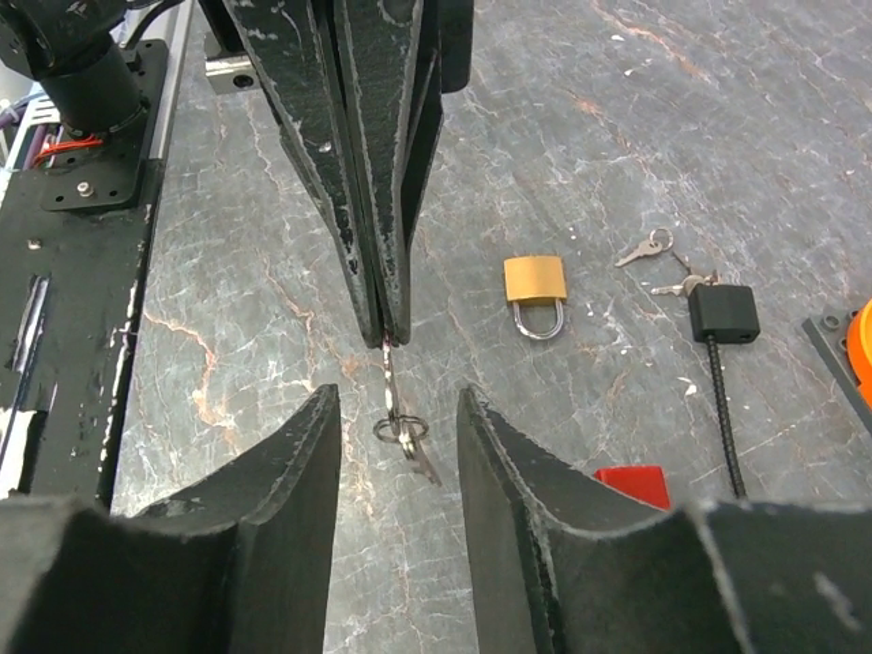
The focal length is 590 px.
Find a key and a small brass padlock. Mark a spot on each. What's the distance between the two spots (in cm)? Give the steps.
Key: at (651, 245), depth ≈ 38.7 cm
Small brass padlock: at (534, 273), depth ≈ 36.6 cm
Difference across the image ≈ 8.4 cm
Depth difference = 38.7 − 36.6 = 2.1 cm
Straight-line distance = √(difference across the image² + depth difference²) = √(8.4² + 2.1²) = 8.7 cm
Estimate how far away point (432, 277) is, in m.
0.386
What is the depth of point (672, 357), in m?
0.347
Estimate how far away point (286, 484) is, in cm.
8.4
